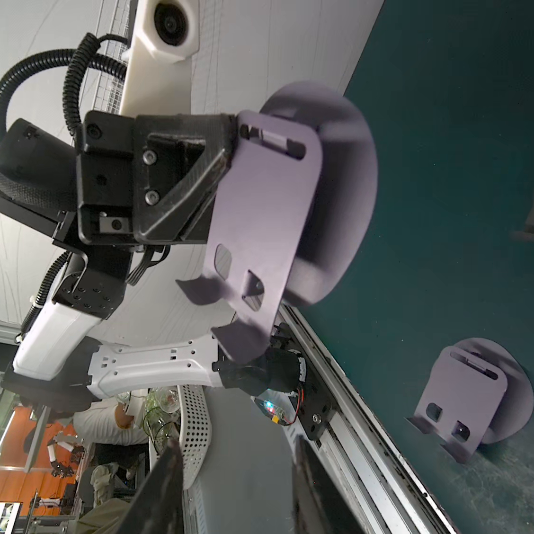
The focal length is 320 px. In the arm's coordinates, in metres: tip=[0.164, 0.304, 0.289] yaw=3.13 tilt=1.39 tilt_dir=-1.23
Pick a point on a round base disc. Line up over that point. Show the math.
Round base disc: pixel (515, 409)
Where the gripper would land: (248, 461)
Error right in the picture ~ -0.034 m, ignoring height (the point only appears right of the landing spot because of the viewpoint)
Error up in the picture ~ 0.075 m
Picture right, in the arm's axes = (cos(yaw), sin(yaw)) = (cos(3.13), sin(3.13)) = (-1.000, 0.012)
Picture up, in the arm's axes = (-sin(yaw), cos(yaw)) = (-0.012, -1.000)
Move = error right * picture right + error up * picture up = -0.034 * (-1.000, 0.012) + 0.075 * (-0.012, -1.000) = (0.033, -0.075) m
Goal = tip + move = (0.164, 0.304) + (0.033, -0.075) = (0.197, 0.229) m
Length of the move = sqrt(0.033**2 + (-0.075)**2) = 0.082 m
Already lined up (within 0.02 m)? 0.082 >= 0.02, so no
